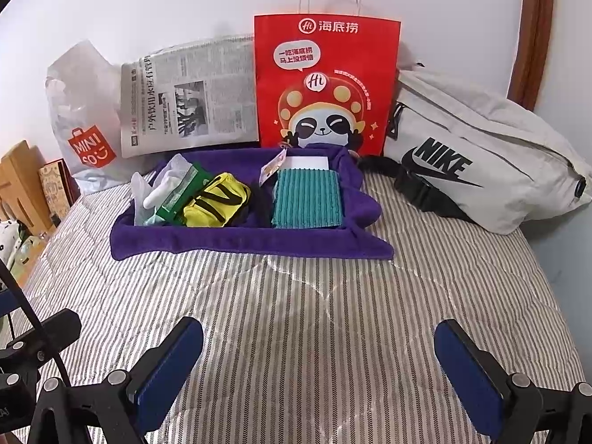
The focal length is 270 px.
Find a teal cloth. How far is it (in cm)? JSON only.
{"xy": [307, 197], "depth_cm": 35.2}
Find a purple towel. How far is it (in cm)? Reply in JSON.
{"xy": [349, 241], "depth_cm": 32.6}
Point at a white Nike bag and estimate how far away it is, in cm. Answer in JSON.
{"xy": [504, 166], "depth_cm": 31.6}
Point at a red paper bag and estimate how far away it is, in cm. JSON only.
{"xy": [324, 70], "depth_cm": 37.8}
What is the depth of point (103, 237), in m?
0.356
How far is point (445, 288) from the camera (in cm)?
30.9
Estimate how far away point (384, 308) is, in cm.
29.0
